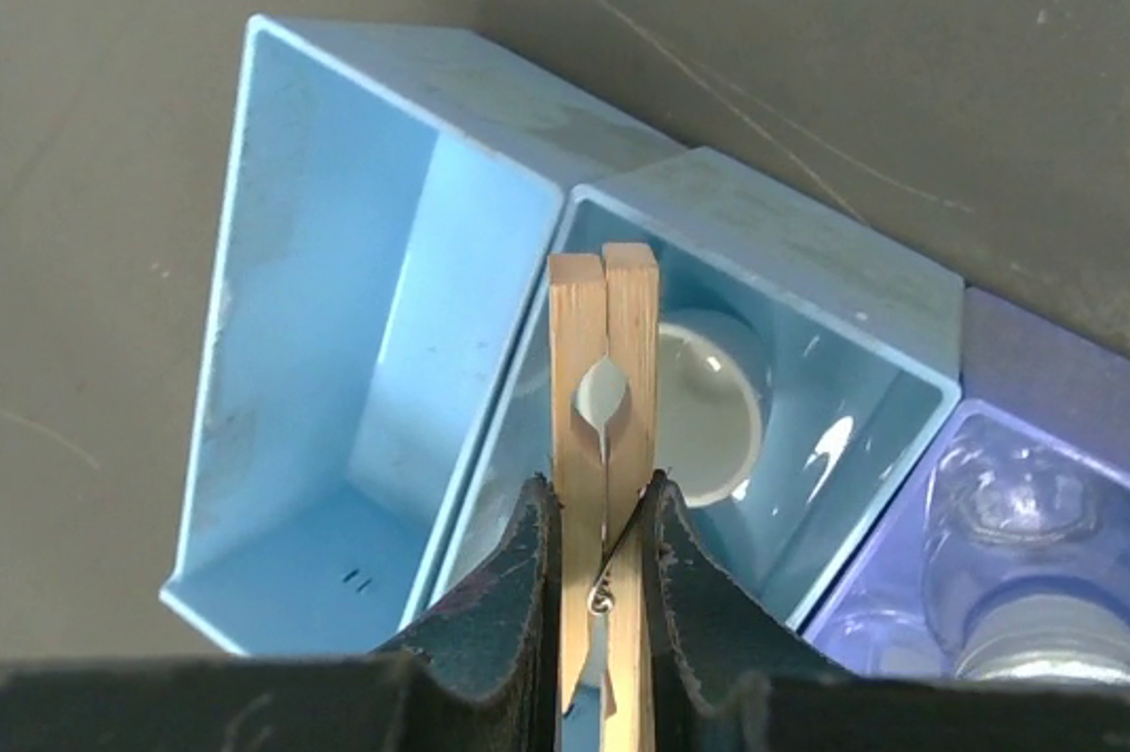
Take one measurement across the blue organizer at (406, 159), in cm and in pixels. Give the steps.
Actual size: about 17.7 cm
Edges: (169, 603), (489, 44)
Size in the image = sqrt((489 - 169)^2 + (603 - 44)^2) = 644 px
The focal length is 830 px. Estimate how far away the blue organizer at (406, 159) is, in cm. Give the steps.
Distance = focal length * actual size / size in the image = 830 * 17.7 / 644 = 22.8 cm
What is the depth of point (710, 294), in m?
0.216
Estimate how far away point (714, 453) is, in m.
0.191
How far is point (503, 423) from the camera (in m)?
0.176
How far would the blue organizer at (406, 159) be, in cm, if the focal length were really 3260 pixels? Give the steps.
Distance = focal length * actual size / size in the image = 3260 * 17.7 / 644 = 89.6 cm
